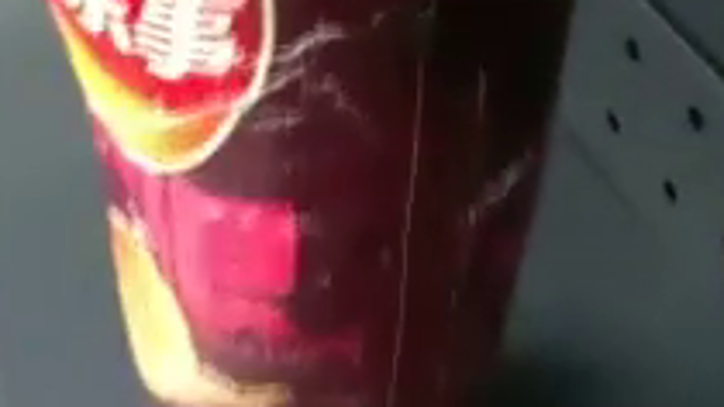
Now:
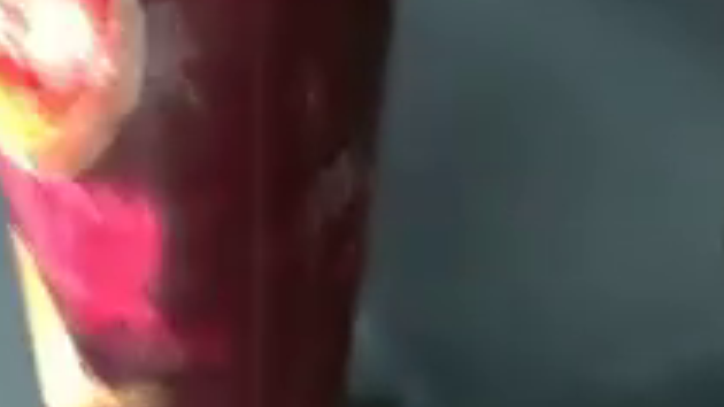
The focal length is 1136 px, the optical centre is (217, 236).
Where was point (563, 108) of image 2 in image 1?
hidden
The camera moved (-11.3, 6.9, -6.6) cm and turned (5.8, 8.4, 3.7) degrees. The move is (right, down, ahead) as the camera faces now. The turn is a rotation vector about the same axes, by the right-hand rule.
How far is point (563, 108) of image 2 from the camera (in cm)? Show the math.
In image 1: hidden, so can't triangulate
Estimated depth ≈ 38.2 cm
